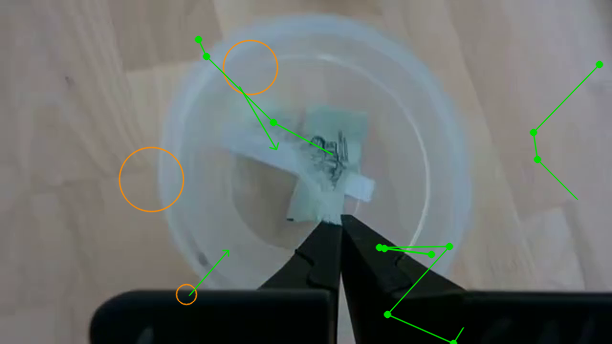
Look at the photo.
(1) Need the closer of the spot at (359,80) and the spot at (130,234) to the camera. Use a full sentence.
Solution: Between the spot at (359,80) and the spot at (130,234), the one that comes first in depth is the spot at (130,234).
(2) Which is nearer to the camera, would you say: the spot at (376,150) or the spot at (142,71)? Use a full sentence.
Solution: In this photo, of the spot at (376,150) and the spot at (142,71), the one closer to the camera is the spot at (142,71).
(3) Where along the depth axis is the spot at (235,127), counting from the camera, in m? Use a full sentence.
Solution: The camera depth at the spot at (235,127) is 0.151 m.
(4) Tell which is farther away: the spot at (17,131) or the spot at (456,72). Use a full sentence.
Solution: Depth comparison of the spot at (17,131) and the spot at (456,72): the farther is the spot at (456,72).
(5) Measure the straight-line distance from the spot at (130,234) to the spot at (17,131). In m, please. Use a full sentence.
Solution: The spot at (130,234) and the spot at (17,131) sit about 0.063 m from each other.
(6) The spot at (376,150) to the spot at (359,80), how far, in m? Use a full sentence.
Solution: The Euclidean distance from the spot at (376,150) to the spot at (359,80) measures 0.040 m.
